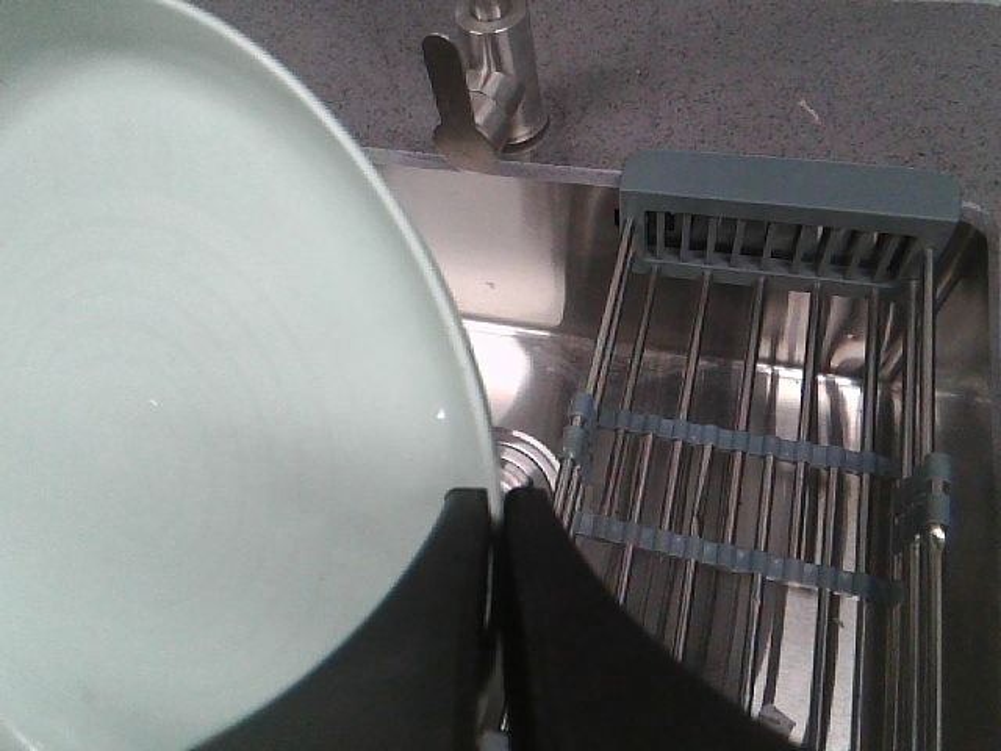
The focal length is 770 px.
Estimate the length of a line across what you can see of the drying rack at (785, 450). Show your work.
Real span: about 18.4 cm
Endpoints: (563, 443), (946, 456)
Apparent span = sqrt((946 - 563)^2 + (456 - 443)^2) = 383 px
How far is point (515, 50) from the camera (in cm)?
45.5
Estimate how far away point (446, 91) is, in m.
0.425
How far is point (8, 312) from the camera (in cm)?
18.3
